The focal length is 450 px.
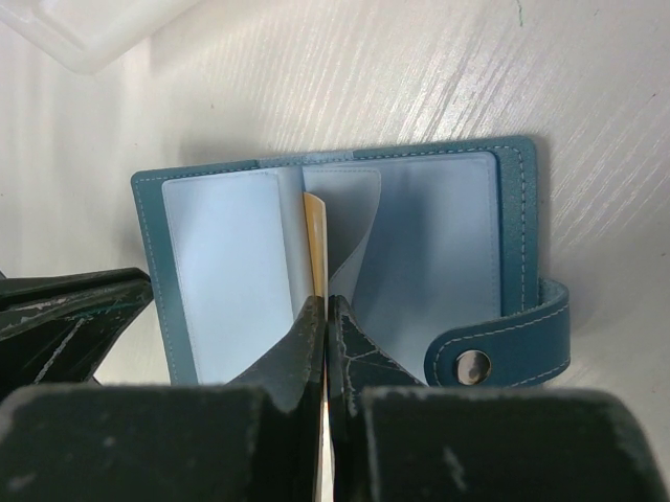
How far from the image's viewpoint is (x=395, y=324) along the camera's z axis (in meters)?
0.166

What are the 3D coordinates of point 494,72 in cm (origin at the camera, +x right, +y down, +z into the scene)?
(4.5, -5.1, 12.8)

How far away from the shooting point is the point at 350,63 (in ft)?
0.498

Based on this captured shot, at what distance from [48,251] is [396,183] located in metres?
0.274

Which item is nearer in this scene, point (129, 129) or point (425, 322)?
point (425, 322)

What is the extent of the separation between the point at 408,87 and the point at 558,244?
0.066 metres

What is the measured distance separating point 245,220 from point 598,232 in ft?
0.399

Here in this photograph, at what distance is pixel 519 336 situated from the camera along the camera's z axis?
4.75 inches

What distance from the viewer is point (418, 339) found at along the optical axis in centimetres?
16.3

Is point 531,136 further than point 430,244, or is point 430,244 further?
point 430,244

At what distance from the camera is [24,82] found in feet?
0.896

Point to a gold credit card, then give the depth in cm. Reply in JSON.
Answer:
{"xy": [314, 224], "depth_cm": 16.4}

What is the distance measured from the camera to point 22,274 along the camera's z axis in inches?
13.70

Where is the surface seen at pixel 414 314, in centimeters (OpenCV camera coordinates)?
(2.8, 2.3, 16.1)

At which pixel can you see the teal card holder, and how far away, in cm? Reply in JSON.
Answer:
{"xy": [512, 224], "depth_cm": 13.4}

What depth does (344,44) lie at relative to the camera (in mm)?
151

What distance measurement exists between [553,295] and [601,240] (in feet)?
0.065

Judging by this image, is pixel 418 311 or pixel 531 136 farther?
pixel 418 311

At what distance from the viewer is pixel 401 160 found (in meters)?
0.148
